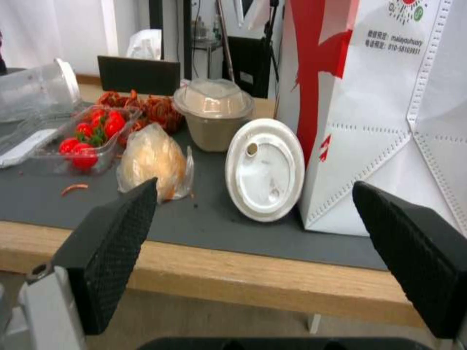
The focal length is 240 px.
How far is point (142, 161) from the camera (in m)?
0.306
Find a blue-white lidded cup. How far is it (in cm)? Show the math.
Pixel: (265, 170)
Edges: (224, 170), (304, 170)
Span in pixels = 304 − 224 = 80 px
True span ≈ 9.0 cm
Depth = focal length × true span / span in pixels = 240 × 9.0 / 80 = 27.0 cm
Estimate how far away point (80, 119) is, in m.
0.445
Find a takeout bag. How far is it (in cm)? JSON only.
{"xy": [385, 102], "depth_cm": 22.9}
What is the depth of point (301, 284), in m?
0.214
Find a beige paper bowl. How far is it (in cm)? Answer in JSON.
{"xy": [214, 114], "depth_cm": 38.2}
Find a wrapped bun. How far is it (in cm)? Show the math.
Pixel: (154, 163)
Edges: (123, 153), (192, 173)
Span in pixels = √((192 − 123)² + (173 − 153)²) = 72 px
True span ≈ 9.9 cm
Depth = focal length × true span / span in pixels = 240 × 9.9 / 72 = 33.0 cm
